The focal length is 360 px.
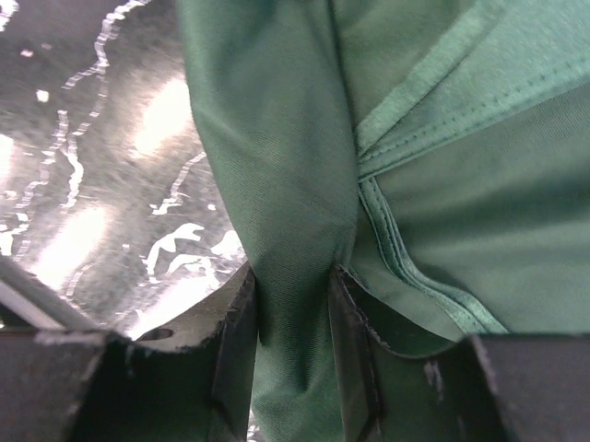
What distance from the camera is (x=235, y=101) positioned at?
114 millimetres

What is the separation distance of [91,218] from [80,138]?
3.6cm

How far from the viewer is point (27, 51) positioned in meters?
0.135

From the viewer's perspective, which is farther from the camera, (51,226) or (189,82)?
(51,226)

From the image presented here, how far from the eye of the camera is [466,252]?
0.451 feet

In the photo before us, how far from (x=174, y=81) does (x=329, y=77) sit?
0.059 meters

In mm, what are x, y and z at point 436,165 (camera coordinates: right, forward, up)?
(48, 126, 21)

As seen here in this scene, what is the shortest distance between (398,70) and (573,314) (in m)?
0.118

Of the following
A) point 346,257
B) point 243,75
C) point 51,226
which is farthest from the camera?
point 51,226

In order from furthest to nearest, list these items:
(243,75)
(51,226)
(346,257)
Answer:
1. (51,226)
2. (346,257)
3. (243,75)

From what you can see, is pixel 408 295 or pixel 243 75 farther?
pixel 408 295

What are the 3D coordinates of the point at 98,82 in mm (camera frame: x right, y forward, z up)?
(-77, 136, 54)

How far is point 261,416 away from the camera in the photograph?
0.485 feet

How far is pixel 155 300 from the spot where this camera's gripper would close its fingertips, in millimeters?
73

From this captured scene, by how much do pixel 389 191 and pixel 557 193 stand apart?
0.192ft

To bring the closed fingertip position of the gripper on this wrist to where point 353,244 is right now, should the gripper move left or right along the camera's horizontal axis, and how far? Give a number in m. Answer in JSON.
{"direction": "right", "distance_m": 0.023}

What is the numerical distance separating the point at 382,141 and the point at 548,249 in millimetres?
75

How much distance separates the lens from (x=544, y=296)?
0.140 meters

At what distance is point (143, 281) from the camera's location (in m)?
0.170

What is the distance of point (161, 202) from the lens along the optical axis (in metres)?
0.152

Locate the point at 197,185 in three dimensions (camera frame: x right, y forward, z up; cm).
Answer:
(-4.1, 14.8, 1.6)

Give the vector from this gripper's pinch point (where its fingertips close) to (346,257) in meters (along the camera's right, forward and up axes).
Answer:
(0.019, -0.015, 0.007)

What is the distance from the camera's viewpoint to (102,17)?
12.7 centimetres

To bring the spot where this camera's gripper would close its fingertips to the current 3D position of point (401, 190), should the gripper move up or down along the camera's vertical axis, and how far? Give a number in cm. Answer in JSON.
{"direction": "up", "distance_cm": 3.2}

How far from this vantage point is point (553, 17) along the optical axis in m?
0.109

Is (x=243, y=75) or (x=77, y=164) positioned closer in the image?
(x=243, y=75)

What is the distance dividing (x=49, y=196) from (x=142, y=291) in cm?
5.9
